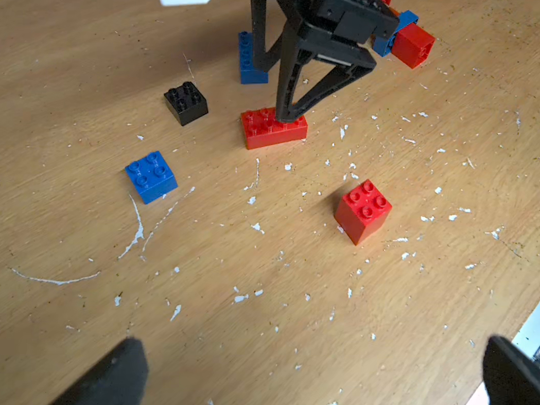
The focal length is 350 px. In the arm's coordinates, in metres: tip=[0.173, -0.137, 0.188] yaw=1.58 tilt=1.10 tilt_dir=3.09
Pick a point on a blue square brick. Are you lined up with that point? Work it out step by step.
Blue square brick: at (152, 177)
Where the gripper would land if lowered vertically: (274, 397)
Offset right in the image ≈ -0.115 m
Offset up in the image ≈ 0.149 m
Image right, in the arm's axes = (cos(yaw), sin(yaw)) = (cos(1.58), sin(1.58)) = (-0.009, 1.000)
Image up, in the arm's axes = (-sin(yaw), cos(yaw)) = (-1.000, -0.009)
Move = offset right · image right + offset up · image up = -0.115 · (-0.009, 1.000) + 0.149 · (-1.000, -0.009) = (-0.148, -0.116) m
Goal = tip + move = (0.173, -0.137) + (-0.148, -0.116) = (0.025, -0.253) m
Distance to move = √((-0.148)² + (-0.116)²) = 0.188 m
Lined up (within 0.02 m)? 0.188 ≥ 0.02, so no
